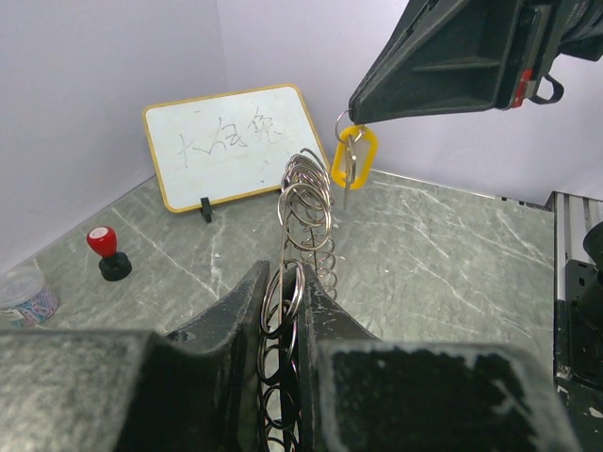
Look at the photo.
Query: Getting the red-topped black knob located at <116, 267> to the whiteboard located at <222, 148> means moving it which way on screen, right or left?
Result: right
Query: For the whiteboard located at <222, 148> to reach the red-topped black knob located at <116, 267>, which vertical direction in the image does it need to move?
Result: down
